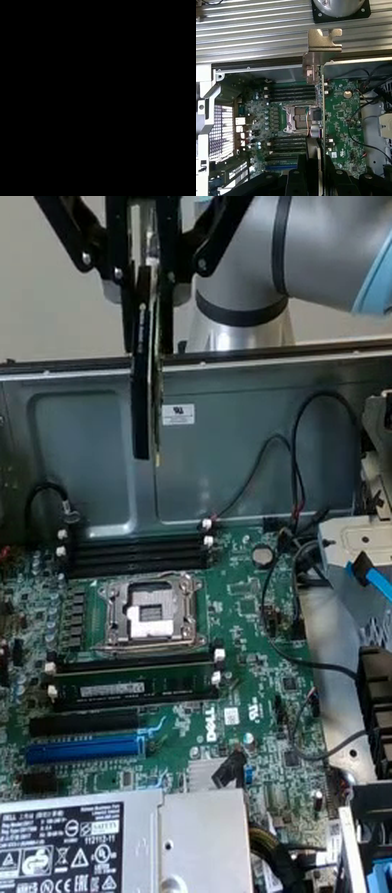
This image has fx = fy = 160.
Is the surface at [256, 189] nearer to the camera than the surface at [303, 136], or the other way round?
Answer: The surface at [256, 189]
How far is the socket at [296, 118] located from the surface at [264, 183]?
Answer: 311 mm
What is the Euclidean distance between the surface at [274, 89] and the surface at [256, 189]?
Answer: 338 mm
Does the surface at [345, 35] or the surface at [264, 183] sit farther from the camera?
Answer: The surface at [345, 35]
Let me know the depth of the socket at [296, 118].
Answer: 397 mm
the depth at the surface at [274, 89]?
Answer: 412 mm
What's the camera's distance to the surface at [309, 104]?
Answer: 397 mm
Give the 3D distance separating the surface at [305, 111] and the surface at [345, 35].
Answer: 239 mm
